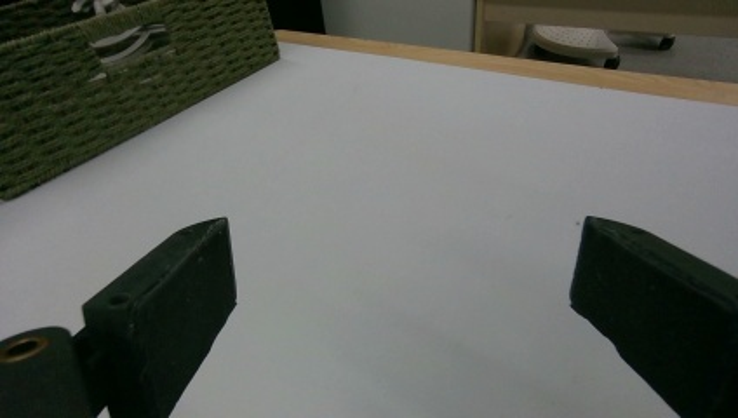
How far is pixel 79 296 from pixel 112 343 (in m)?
0.264

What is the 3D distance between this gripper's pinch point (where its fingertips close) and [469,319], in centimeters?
12.7

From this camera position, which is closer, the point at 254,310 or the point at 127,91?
the point at 254,310

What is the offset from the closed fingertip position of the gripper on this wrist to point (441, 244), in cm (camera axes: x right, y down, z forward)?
(4.1, 1.8, 14.6)

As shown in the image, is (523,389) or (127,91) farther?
(127,91)

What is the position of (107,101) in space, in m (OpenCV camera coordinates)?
(-0.279, -0.114, 0.401)

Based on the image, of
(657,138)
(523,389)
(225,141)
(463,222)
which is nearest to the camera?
(523,389)

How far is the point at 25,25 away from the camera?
0.516 meters

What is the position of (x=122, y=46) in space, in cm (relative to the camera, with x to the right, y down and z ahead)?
(-27.0, -17.9, 41.3)

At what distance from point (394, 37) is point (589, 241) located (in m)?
1.717

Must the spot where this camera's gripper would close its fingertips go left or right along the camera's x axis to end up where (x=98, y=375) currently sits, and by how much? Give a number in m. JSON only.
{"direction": "left", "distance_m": 0.051}

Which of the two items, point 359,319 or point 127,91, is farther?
point 127,91

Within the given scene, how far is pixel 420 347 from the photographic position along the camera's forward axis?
0.206 meters

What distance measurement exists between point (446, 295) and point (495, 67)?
0.368 m

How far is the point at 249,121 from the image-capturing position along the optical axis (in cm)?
42.9

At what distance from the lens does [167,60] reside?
440 millimetres

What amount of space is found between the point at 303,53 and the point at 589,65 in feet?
5.380

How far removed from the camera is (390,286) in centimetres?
23.9

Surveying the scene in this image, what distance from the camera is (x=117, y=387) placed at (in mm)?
61

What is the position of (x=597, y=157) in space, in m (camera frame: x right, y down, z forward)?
(0.187, -0.041, 0.306)

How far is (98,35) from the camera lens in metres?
0.380

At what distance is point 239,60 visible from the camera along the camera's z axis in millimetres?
511

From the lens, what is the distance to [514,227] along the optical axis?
26.2 centimetres

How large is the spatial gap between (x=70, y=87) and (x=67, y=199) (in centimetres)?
11.4

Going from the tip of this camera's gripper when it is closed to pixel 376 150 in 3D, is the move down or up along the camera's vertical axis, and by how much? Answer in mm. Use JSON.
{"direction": "up", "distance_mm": 60}

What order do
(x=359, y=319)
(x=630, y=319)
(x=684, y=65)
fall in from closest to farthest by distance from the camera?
(x=630, y=319)
(x=359, y=319)
(x=684, y=65)

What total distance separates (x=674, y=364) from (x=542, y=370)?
0.133 metres
